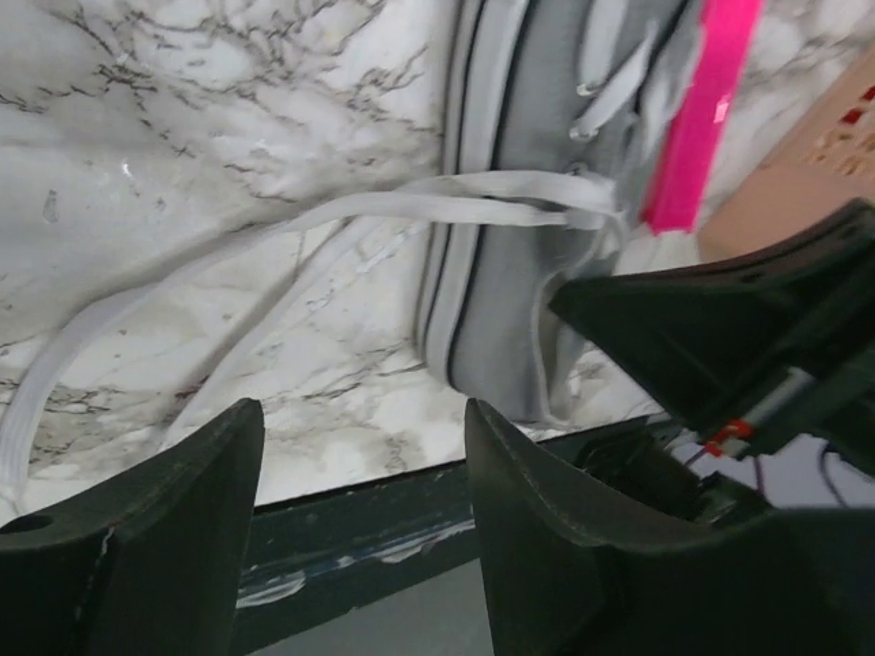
Q1. Which way is the pink bar from the gripper, left or right?
A1. right

Q2. Compute the lateral displacement of the shoe @ [572, 69] from the center of the fingertips. Give it in m. Digits only. Positive means right.
A2. 0.066

Q3. how much further does the gripper need to advance to be level with the shoe @ [572, 69]
Give it in m. Digits only.
A3. 0.105

Q4. Does the TCP fall short of the pink bar after 0.1 metres along its heading? (Y/N)
A4. Y

Q5. What's the range from the camera to the tan compartmented crate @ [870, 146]? Give it in m. Digits only.
A5. 0.381

Q6. The tan compartmented crate right of the gripper? (Y/N)
A6. Y

